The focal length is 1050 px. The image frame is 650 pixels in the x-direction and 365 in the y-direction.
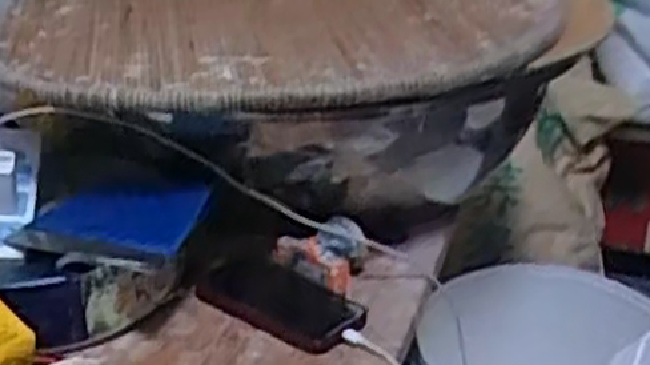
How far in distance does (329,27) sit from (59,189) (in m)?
0.312

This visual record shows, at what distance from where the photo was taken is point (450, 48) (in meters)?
0.962

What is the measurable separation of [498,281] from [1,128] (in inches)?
23.22

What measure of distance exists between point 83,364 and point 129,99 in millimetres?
233

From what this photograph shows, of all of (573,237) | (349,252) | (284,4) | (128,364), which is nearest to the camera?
(128,364)

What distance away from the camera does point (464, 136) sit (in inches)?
42.43

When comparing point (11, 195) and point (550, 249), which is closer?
point (11, 195)

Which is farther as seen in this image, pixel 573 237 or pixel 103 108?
pixel 573 237

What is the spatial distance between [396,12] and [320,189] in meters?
0.198

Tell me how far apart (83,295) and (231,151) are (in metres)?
0.222

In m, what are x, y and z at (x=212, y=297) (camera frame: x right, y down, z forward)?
(-0.106, 0.109, 0.981)

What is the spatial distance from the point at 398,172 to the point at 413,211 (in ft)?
0.147

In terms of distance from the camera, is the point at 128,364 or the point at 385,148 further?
the point at 385,148

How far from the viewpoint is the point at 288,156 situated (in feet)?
3.342

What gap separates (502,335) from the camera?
3.675 feet

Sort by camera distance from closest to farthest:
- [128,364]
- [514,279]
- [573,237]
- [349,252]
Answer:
[128,364] → [349,252] → [514,279] → [573,237]

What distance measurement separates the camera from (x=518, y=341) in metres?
1.123

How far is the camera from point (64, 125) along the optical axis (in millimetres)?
1003

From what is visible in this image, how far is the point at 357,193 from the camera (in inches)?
40.45

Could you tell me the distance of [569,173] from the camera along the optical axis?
5.670ft

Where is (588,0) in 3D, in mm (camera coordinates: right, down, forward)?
(256, -178, 1043)

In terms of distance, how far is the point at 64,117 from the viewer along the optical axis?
3.199 ft

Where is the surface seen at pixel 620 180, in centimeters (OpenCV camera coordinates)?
(49.6, -0.3, 180.1)
